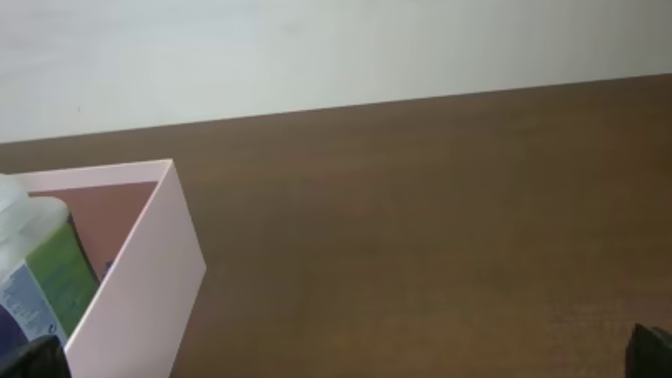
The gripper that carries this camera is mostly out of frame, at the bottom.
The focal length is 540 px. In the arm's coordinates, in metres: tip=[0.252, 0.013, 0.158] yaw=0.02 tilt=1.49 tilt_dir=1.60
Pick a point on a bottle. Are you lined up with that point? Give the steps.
Bottle: at (9, 282)
Where the gripper would land if it went straight down: below the image
Error right in the image ~ -0.163 m
Error up in the image ~ 0.130 m
Image right, in the arm's axes = (cos(yaw), sin(yaw)) = (cos(0.02), sin(0.02)) = (1.000, 0.020)
Image up, in the arm's axes = (-sin(yaw), cos(yaw)) = (-0.020, 1.000)
Move = error right * image right + error up * image up = -0.163 * (1.000, 0.020) + 0.130 * (-0.020, 1.000) = (-0.166, 0.127) m
New position = tip + move = (0.252, 0.013) + (-0.166, 0.127) = (0.086, 0.140) m
Length of the move = sqrt((-0.166)**2 + 0.127**2) = 0.209 m
Lined up (within 0.02 m)? 0.209 >= 0.02, so no
